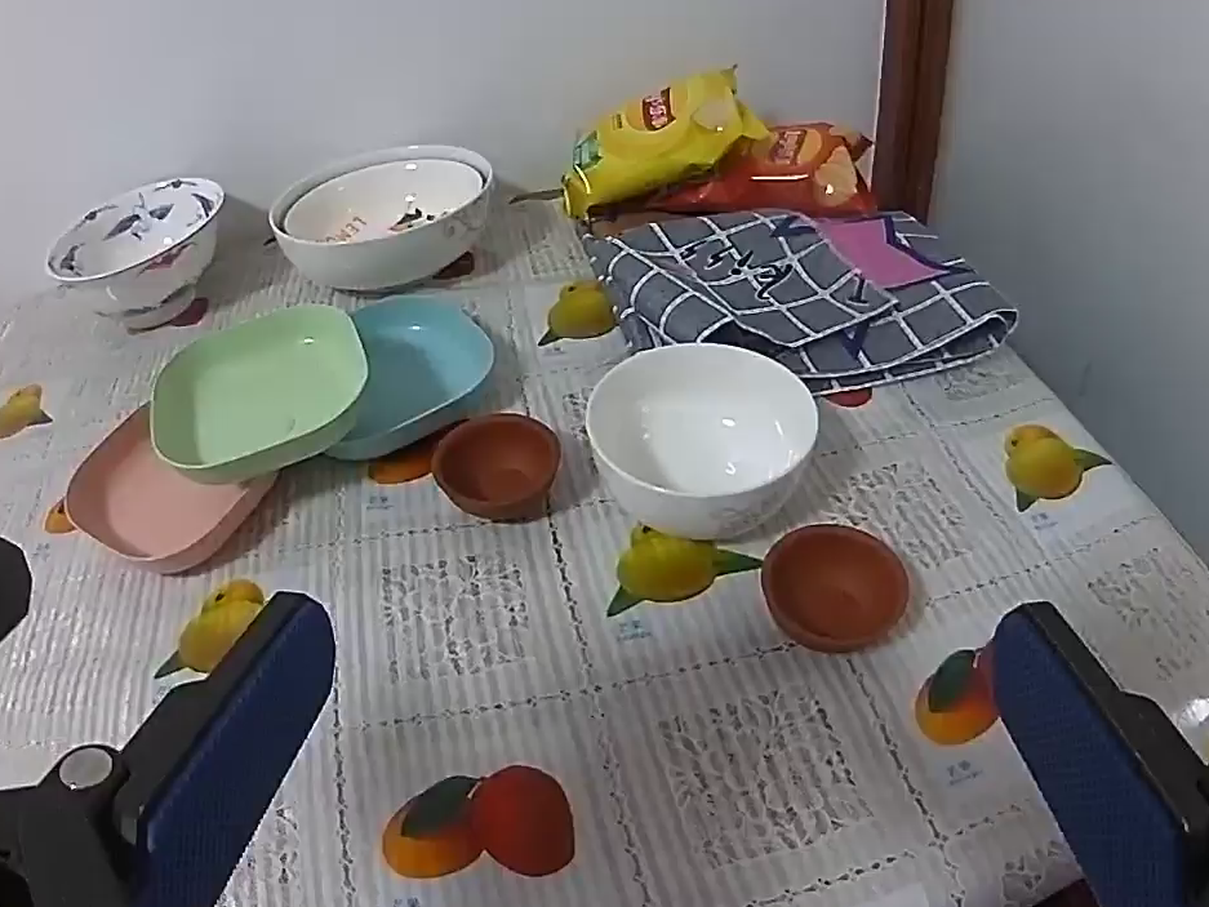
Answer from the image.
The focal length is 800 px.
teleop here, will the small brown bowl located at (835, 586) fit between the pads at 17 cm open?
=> yep
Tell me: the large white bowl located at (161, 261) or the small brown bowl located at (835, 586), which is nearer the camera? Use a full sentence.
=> In the comparison between the large white bowl located at (161, 261) and the small brown bowl located at (835, 586), the closer to the camera is the small brown bowl.
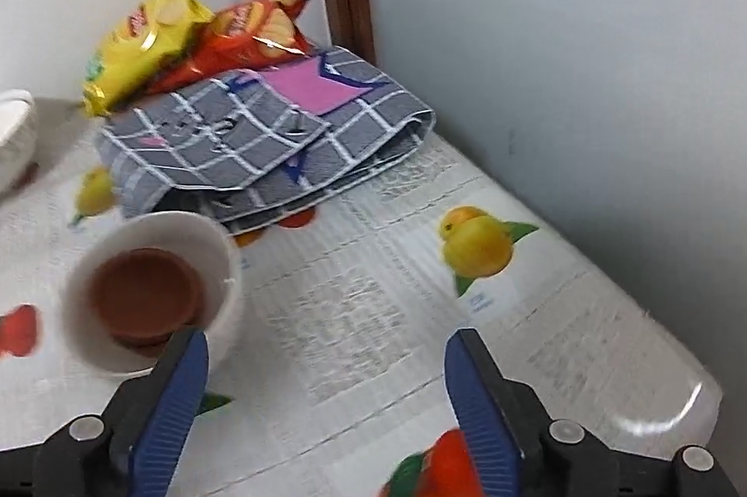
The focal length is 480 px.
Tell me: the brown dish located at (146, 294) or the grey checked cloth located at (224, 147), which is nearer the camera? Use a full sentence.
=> In the comparison between the brown dish located at (146, 294) and the grey checked cloth located at (224, 147), the closer to the camera is the brown dish.
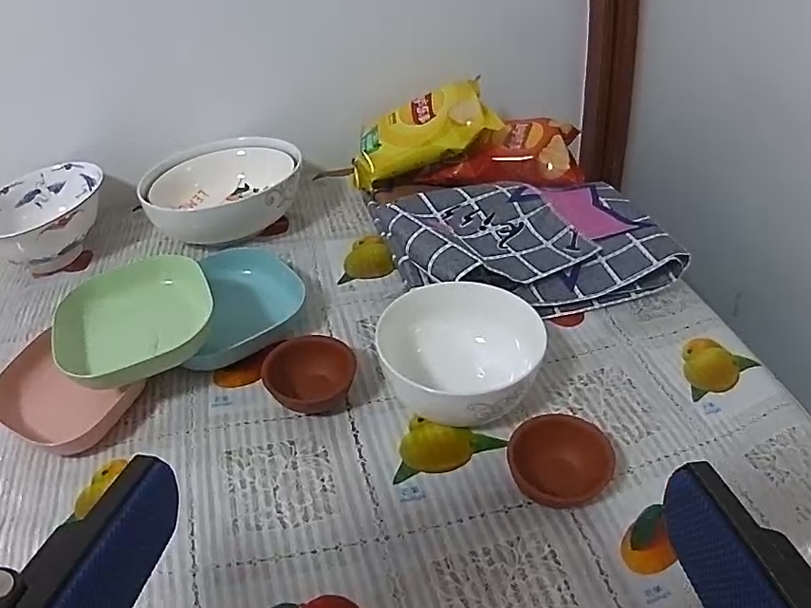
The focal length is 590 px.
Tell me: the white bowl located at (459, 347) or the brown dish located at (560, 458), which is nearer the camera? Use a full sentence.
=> In the comparison between the white bowl located at (459, 347) and the brown dish located at (560, 458), the closer to the camera is the brown dish.
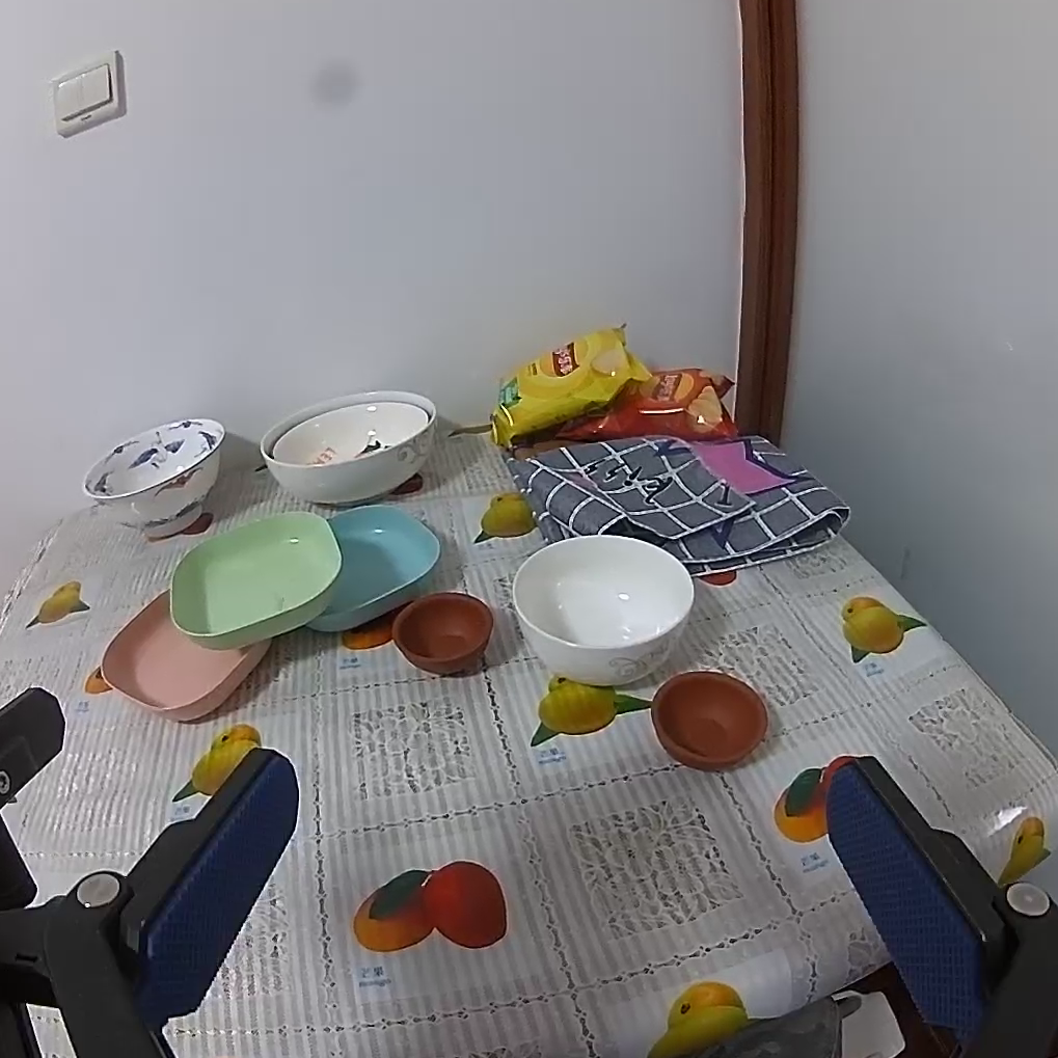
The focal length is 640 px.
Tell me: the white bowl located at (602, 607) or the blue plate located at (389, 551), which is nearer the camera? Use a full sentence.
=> In the comparison between the white bowl located at (602, 607) and the blue plate located at (389, 551), the closer to the camera is the white bowl.
